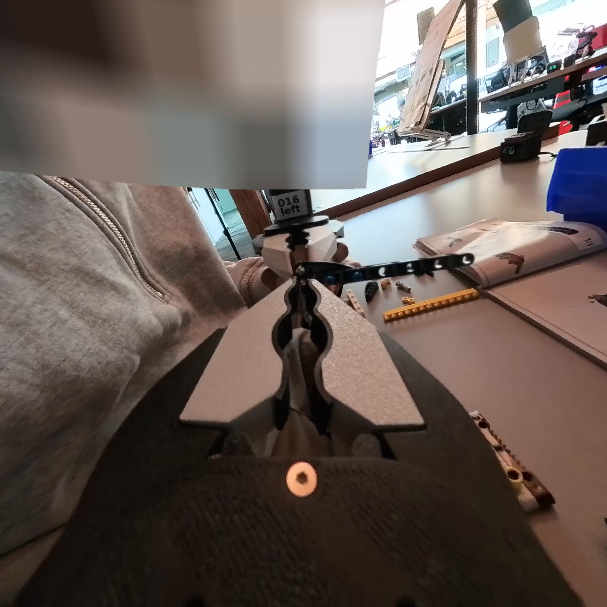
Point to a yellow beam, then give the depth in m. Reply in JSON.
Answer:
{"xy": [430, 303], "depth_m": 0.287}

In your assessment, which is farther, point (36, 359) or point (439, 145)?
point (439, 145)

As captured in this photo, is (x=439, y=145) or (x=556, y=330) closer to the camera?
(x=556, y=330)

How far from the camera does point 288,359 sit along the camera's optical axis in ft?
0.996

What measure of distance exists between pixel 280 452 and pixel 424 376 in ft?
0.582

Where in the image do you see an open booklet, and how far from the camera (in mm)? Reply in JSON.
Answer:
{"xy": [512, 243], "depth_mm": 304}

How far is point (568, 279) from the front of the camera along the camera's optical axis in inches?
9.93

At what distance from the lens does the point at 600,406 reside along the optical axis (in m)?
0.159

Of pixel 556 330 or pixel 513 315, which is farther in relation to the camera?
pixel 513 315

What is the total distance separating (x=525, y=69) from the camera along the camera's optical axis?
2.020 m

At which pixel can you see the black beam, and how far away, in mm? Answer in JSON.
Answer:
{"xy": [407, 267], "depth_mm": 148}

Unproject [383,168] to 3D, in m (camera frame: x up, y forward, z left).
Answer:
(0.602, 1.132, -0.356)

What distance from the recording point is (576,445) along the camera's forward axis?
148 millimetres

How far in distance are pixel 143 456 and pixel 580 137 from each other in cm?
102.1

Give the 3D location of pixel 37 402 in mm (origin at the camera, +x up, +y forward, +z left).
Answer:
(-48, 124, 130)

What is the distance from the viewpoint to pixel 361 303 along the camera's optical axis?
348mm

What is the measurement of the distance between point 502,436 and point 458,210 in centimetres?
46.8

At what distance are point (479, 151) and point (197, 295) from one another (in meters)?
0.902

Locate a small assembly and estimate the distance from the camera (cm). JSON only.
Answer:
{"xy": [522, 476], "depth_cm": 13.3}

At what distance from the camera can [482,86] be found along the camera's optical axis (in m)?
4.311

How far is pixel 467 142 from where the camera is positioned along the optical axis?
95.5cm
